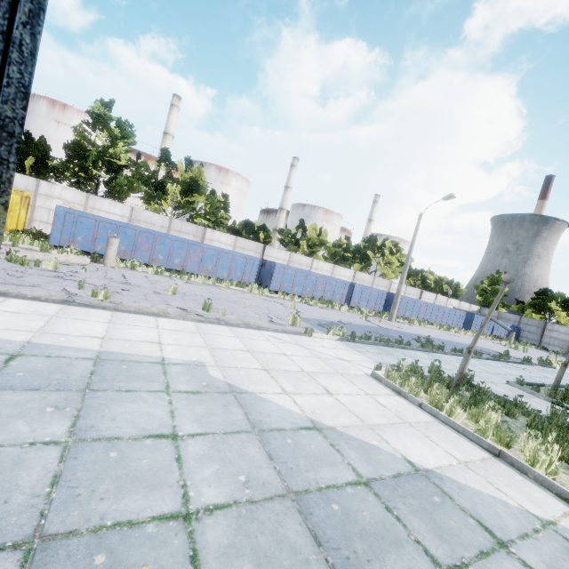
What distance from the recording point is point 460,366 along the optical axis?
7281mm

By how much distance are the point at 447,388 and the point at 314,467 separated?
6.25 m

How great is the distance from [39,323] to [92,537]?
15.7 ft

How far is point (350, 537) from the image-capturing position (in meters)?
2.53

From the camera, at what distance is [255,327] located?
9.32 m

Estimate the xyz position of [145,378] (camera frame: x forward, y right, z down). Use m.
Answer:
(4.34, -2.12, 1.43)

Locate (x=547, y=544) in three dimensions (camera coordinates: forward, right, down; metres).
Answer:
(3.05, 2.82, 2.79)

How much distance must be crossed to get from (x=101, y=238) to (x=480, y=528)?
1855 cm

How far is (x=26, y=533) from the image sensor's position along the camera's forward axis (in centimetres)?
192

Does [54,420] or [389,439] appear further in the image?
[389,439]

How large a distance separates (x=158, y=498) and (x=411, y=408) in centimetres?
509

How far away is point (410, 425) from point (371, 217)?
72.2 meters

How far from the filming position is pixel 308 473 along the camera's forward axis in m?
3.19

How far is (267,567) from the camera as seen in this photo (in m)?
2.10

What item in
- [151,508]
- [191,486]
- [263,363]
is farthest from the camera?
[263,363]

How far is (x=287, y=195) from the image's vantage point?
61.6m

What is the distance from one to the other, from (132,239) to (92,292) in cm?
978

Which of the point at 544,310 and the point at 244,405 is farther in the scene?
the point at 544,310

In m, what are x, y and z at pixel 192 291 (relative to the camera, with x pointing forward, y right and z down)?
(13.18, -4.26, 0.31)

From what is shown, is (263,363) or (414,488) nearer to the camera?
(414,488)

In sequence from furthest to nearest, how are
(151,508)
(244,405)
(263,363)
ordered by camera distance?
(263,363)
(244,405)
(151,508)

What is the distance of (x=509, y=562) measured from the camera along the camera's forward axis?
270 cm

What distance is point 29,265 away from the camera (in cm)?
962
